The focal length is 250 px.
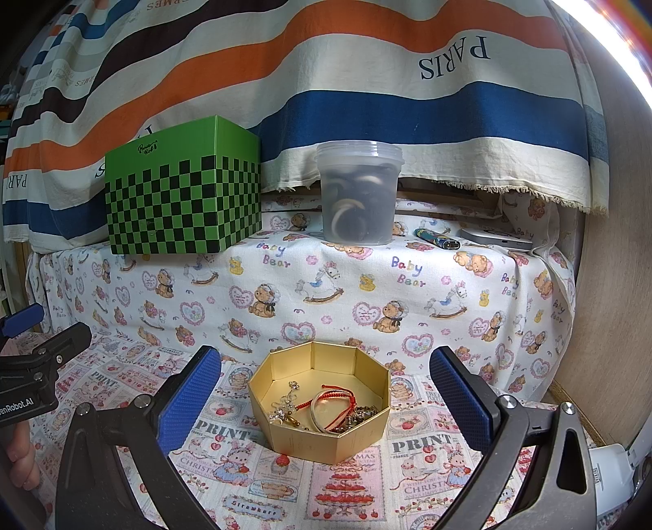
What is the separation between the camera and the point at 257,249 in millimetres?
238

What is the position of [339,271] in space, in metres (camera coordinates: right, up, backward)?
(0.012, 0.003, -0.238)

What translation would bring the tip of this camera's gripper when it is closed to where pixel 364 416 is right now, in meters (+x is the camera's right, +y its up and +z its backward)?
(0.032, -0.088, -0.064)

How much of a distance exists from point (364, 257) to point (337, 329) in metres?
0.08

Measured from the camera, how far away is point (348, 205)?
23.8cm

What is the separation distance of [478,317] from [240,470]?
0.27m

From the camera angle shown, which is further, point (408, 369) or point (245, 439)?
point (408, 369)

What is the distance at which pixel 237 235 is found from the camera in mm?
259

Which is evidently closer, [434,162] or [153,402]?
[153,402]

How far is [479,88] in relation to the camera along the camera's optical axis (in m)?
0.16

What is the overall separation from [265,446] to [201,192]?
0.749 feet

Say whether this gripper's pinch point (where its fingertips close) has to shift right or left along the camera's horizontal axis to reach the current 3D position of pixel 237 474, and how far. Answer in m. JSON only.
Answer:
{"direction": "left", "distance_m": 0.068}

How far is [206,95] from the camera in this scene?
250 mm

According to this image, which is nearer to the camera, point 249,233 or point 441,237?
point 441,237

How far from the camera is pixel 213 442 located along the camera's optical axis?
162 mm

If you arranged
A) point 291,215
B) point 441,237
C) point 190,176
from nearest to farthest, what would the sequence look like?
point 190,176 → point 441,237 → point 291,215

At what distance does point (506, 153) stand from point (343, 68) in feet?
0.64

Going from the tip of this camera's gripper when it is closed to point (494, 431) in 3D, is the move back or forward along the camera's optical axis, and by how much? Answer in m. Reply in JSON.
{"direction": "back", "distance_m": 0.078}

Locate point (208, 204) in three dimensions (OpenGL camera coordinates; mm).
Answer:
(-108, 65, -204)

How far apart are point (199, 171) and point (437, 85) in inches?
11.67

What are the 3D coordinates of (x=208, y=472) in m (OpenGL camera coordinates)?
(-0.090, -0.151, -0.131)

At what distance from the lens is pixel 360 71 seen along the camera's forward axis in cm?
21.5

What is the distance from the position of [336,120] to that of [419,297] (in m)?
0.21

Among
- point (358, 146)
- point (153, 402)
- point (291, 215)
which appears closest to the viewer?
point (153, 402)

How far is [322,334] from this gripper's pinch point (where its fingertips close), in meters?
0.13

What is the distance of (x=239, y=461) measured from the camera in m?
0.15

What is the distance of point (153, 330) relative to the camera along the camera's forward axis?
0.28 metres
